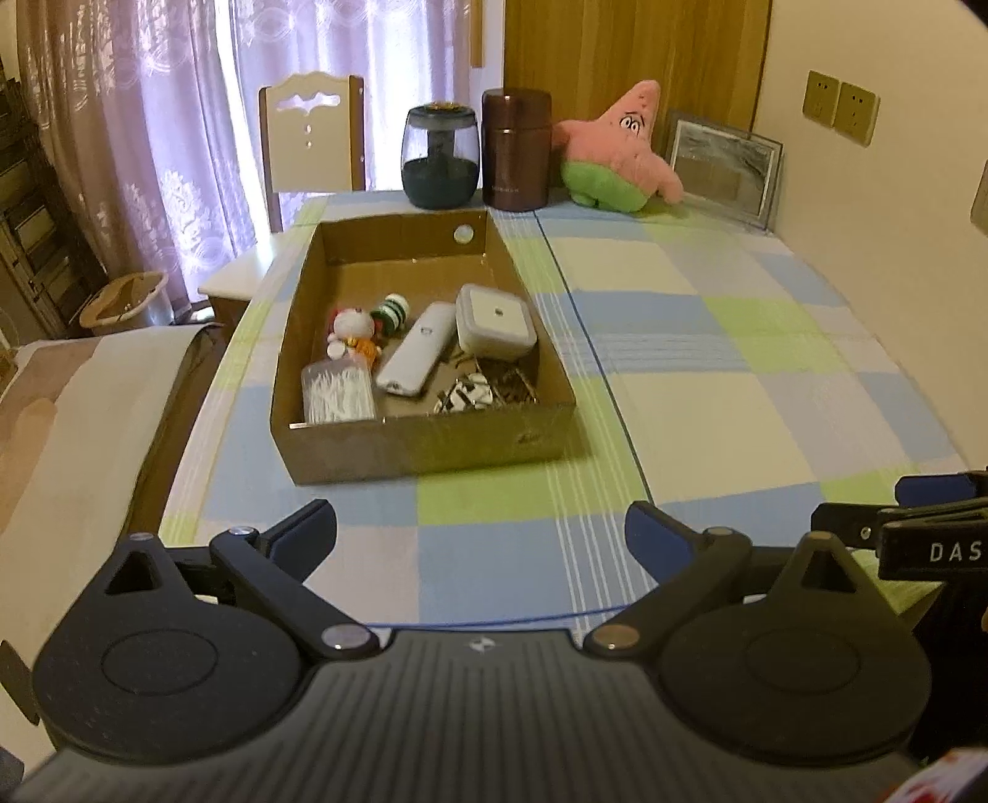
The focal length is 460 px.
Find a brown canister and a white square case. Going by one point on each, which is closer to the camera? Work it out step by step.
Brown canister: pixel (516, 150), depth ≈ 62.6 cm
White square case: pixel (494, 322), depth ≈ 37.2 cm
Comparison: 37.2 < 62.6
Closer: white square case
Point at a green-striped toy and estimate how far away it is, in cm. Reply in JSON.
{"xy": [393, 312], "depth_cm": 43.8}
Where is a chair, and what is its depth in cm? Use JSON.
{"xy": [312, 133], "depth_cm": 114.4}
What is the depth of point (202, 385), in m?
0.918
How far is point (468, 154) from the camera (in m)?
0.652
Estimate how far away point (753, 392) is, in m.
0.408
